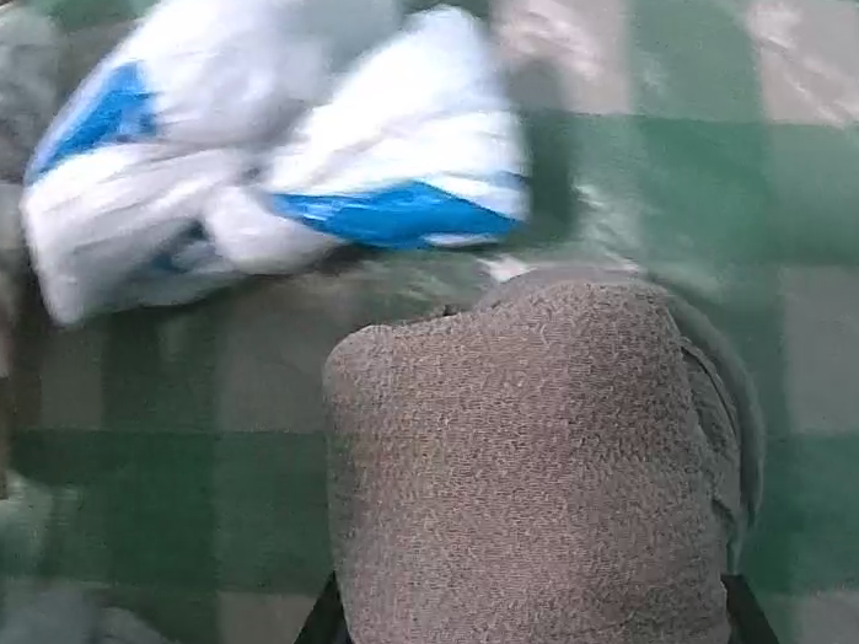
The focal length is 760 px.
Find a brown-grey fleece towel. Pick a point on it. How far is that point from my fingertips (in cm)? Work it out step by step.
Where the fingertips would meet: pixel (543, 612), depth ≈ 12.9 cm
Brown-grey fleece towel: pixel (531, 457), depth ≈ 9.0 cm
Ahead = object depth - fingertip depth = 9.0 - 12.9 = -3.9 cm
Right of the fingertips ≈ -0.2 cm
Down from the fingertips ≈ -3.0 cm
Distance = √(ahead² + right² + down²) = √((-3.9)² + (-0.2)² + (-3.0)²) = 4.9 cm
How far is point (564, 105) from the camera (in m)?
0.15
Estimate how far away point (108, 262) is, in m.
0.13
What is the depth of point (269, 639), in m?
0.15
